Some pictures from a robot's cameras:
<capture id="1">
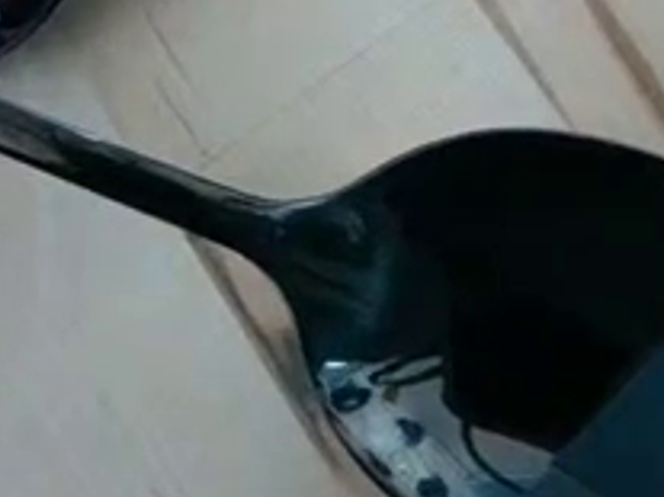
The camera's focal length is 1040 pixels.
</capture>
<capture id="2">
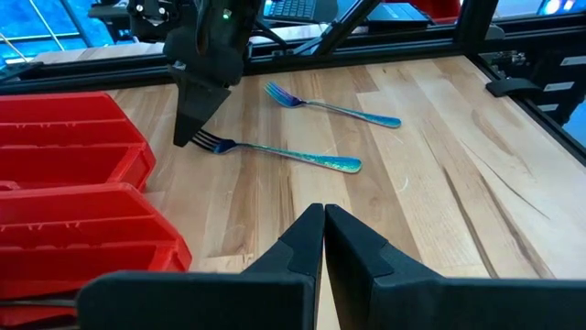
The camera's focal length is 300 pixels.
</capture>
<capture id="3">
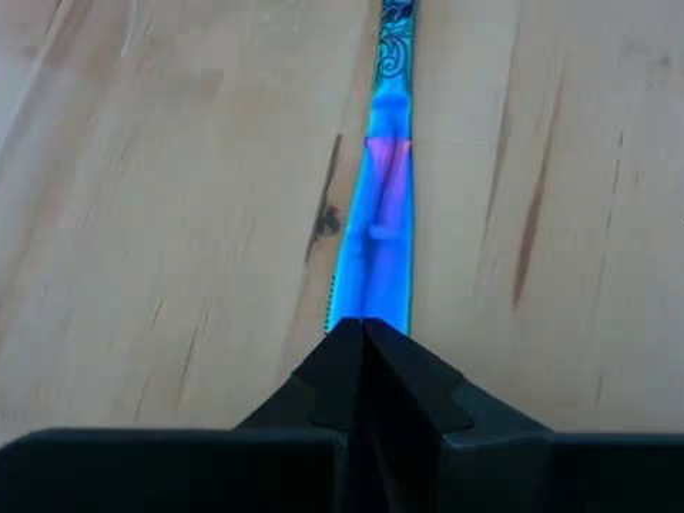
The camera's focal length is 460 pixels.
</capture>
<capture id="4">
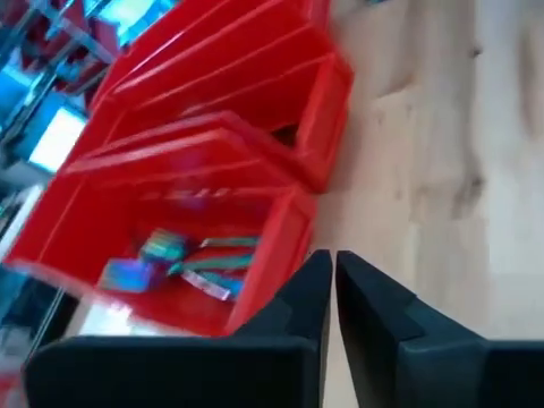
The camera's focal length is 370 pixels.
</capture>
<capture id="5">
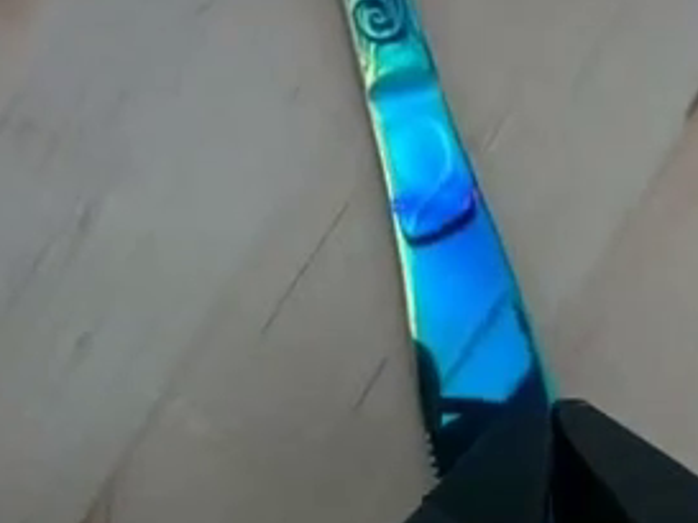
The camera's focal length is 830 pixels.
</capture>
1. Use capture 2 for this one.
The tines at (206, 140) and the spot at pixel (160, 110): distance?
113 mm
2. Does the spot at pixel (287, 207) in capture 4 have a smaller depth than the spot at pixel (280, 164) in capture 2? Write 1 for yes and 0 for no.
1
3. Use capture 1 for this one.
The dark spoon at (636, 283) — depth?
93 mm
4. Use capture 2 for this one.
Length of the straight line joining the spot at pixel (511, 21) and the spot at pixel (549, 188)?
345 mm
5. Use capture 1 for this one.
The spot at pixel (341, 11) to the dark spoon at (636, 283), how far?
45 mm
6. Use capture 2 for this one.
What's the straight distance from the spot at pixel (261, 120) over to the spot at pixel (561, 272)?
314 mm
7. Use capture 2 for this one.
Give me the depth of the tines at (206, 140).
345 mm
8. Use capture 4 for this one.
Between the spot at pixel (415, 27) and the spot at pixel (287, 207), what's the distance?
215 mm
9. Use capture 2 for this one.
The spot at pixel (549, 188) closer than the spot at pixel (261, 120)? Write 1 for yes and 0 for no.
1
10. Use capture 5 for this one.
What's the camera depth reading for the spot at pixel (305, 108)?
128 mm
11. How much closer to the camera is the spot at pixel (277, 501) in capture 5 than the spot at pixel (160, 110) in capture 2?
288 mm
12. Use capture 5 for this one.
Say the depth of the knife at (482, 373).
117 mm
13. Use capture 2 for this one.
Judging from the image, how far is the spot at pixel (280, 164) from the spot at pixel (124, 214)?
164 mm
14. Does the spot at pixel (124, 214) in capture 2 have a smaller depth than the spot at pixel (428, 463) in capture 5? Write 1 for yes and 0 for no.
0
